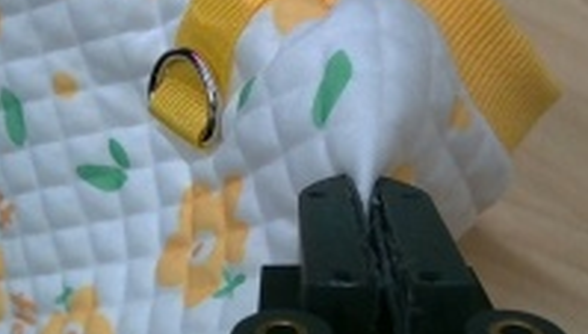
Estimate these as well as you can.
### Is it more than 30 mm from the camera to pixel x=373, y=285?
yep

### how far is it pixel x=119, y=332 to pixel x=166, y=184
Measure in mm.
40 mm

### What's the depth to pixel x=119, y=332 in mm?
164 mm

### How far does pixel x=110, y=311 lie from the point of view of this shot in mm?
168 mm

### Could you estimate how far pixel x=530, y=205 is from the camera in mm?
210 mm

